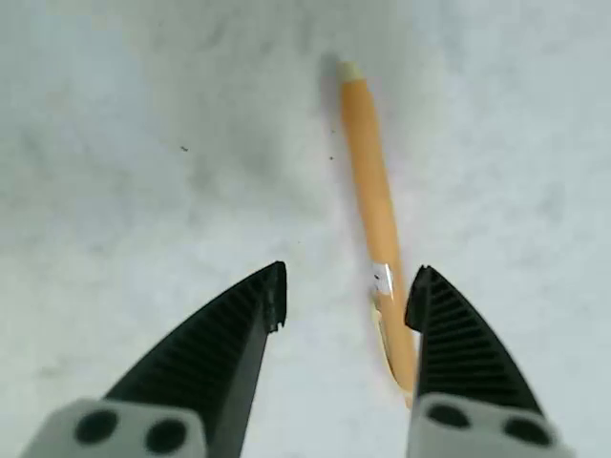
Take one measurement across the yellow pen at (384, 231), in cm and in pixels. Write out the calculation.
Actual span ≈ 1.2 cm
Edge pixels: (366, 235), (396, 230)
Apparent span = √((396 − 366)² + (235 − 230)²) = 30 px
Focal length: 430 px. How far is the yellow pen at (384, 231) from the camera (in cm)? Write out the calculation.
Depth = focal length × actual span / apparent span = 430 × 1.2 / 30 = 17.2 cm
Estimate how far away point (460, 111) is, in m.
0.164
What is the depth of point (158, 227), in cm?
16.0
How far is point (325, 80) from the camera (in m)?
0.153
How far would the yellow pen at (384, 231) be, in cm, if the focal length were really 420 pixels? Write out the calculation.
Depth = focal length × actual span / apparent span = 420 × 1.2 / 30 = 16.8 cm
